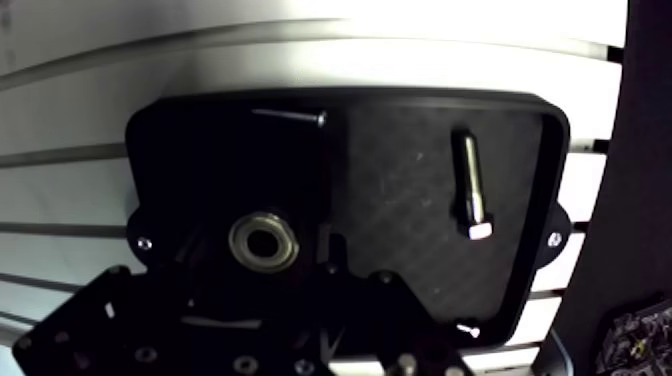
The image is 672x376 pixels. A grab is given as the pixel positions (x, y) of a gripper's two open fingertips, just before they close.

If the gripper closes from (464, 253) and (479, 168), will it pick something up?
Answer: No

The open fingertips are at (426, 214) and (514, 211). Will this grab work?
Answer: Yes

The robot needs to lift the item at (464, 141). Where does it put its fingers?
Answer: [[436, 185], [501, 180]]

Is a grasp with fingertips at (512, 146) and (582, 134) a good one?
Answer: Yes

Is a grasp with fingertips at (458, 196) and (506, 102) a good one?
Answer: No

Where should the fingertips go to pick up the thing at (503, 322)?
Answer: [[414, 136], [458, 58]]

